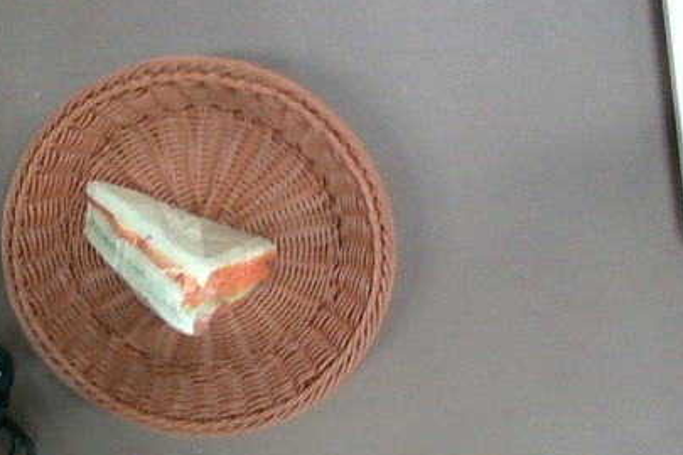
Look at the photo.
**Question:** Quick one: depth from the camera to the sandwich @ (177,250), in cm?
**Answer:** ~44.9 centimeters

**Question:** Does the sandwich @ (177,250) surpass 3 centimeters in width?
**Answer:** Yep

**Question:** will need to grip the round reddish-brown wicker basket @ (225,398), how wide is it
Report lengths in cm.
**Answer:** ~29.2 centimeters

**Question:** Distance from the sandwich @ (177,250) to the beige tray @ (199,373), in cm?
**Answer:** ~13.3 centimeters

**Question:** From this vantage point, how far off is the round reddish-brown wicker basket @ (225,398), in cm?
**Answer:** ~52.3 centimeters

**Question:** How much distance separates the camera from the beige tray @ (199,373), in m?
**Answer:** ~0.536 meters

